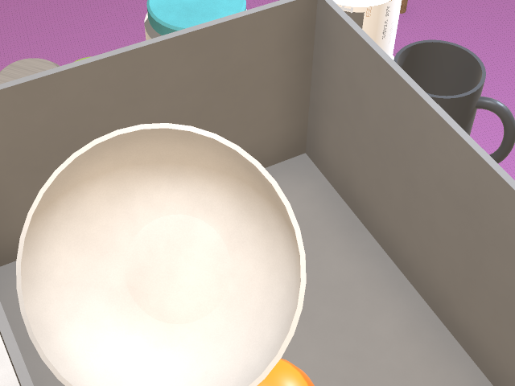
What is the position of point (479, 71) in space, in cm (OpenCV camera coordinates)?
(17.8, -9.8, 68.1)

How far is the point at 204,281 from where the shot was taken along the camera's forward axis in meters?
0.523

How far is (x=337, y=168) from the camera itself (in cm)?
70.5

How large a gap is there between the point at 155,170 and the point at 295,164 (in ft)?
0.797

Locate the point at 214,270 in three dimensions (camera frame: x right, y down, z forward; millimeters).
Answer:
(-27, 48, 522)

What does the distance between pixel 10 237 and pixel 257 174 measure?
25.0 cm

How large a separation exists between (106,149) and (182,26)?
0.640ft

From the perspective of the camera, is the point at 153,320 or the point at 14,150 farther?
the point at 14,150

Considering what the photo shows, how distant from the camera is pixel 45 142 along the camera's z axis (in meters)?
0.600

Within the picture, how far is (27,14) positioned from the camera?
7.101ft

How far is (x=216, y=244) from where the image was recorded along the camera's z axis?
0.523m

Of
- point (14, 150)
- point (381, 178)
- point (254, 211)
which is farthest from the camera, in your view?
point (381, 178)

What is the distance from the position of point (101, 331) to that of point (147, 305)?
0.032m

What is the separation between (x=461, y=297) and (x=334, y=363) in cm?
10.1

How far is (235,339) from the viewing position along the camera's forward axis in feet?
1.676

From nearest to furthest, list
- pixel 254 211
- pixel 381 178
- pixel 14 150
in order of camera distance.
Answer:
pixel 254 211 < pixel 14 150 < pixel 381 178

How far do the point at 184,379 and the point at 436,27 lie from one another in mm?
1799

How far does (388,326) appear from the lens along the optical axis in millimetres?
630

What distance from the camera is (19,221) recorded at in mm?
640

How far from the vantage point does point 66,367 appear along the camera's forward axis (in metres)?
0.497

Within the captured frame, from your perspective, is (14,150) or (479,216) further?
(14,150)

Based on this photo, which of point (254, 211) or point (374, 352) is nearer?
point (254, 211)

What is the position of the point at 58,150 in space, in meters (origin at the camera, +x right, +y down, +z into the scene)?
(-0.144, -0.030, 0.611)
